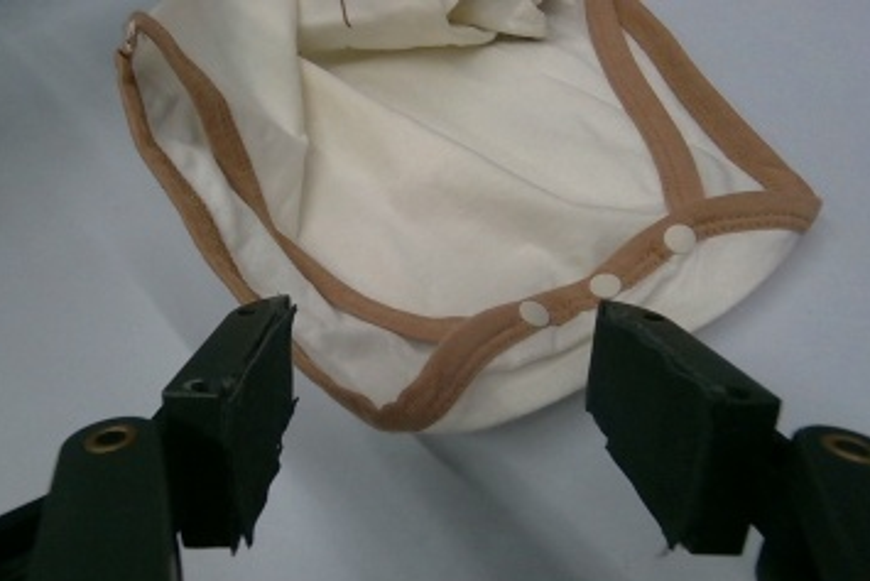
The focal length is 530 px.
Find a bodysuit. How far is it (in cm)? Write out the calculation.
Position in the image: (459, 158)
Edge pixels: (182, 216), (817, 216)
Apparent size = 817 - 182 = 635 px
True size ≈ 20.0 cm
Depth = focal length * true size / apparent size = 530 * 20.0 / 635 = 16.7 cm
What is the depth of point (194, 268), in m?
0.188
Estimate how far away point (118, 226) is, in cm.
20.4
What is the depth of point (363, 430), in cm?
15.0
